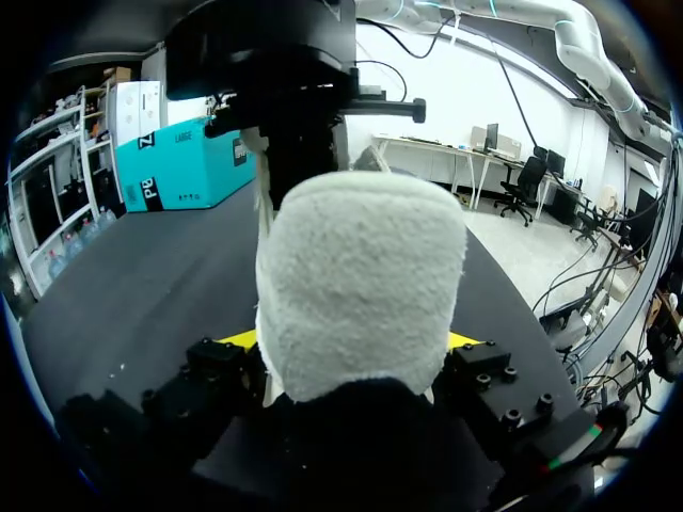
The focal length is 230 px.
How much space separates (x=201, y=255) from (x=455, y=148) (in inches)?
111.62

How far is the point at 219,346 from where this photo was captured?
72mm

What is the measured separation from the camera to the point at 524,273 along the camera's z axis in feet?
4.875

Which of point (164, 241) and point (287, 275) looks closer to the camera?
point (287, 275)

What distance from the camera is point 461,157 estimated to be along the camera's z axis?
9.578 ft

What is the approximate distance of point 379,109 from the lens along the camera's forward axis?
109mm

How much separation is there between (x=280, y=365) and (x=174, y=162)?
0.392m

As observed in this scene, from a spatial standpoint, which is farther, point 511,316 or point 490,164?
point 490,164

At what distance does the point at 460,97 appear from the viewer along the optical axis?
2.451 metres

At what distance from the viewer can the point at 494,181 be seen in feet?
10.237

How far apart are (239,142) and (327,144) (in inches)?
14.37

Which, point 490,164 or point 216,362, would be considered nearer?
point 216,362

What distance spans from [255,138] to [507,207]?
3.417 m

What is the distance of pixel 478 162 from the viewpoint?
280.3 cm

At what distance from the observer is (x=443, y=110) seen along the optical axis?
2584 millimetres

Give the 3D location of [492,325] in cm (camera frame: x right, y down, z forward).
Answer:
(11.6, 6.3, 14.8)

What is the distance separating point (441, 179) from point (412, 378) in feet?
12.088

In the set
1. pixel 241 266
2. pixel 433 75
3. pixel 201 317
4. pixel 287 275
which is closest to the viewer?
pixel 287 275

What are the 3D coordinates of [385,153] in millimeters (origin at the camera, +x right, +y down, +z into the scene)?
(532, -1405, 3072)

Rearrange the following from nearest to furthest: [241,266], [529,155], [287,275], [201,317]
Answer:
[287,275] < [201,317] < [241,266] < [529,155]

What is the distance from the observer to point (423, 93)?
8.091 ft

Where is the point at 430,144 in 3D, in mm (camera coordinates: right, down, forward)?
(945, -1214, 2304)

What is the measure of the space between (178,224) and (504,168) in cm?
413.4
